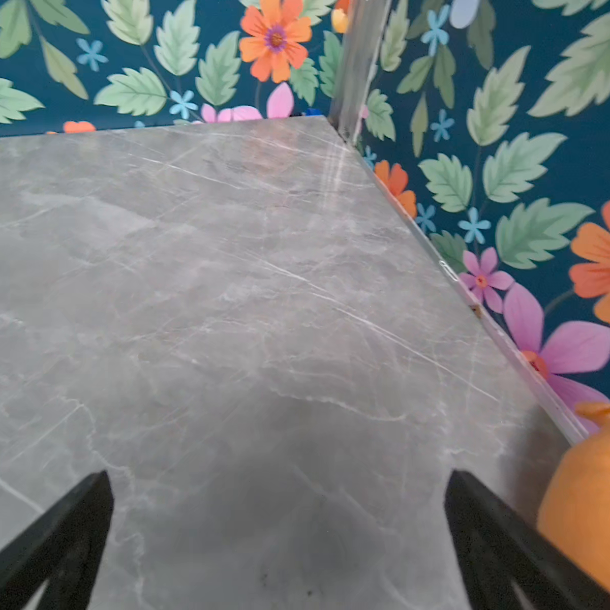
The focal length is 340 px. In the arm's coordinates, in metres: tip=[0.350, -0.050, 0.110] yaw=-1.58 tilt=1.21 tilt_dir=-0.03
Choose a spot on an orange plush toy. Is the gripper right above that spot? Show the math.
Orange plush toy: pixel (608, 511)
Spot straight below the gripper: (263, 548)
Gap right in the picture ≈ 0.144 m
Gap up in the picture ≈ 0.004 m
Picture right, in the arm's axes = (cos(yaw), sin(yaw)) = (cos(-1.58), sin(-1.58)) = (-0.009, -1.000)
Picture up, in the arm's axes = (-sin(yaw), cos(yaw)) = (1.000, -0.009)
Move = gap right × picture right + gap up × picture up = 0.144 × (-0.009, -1.000) + 0.004 × (1.000, -0.009) = (0.003, -0.144) m
Target = tip + move = (0.350, -0.050) + (0.003, -0.144) = (0.353, -0.194) m
Distance to move = √(0.003² + (-0.144)²) = 0.144 m
Lined up (within 0.02 m)? 0.144 ≥ 0.02, so no
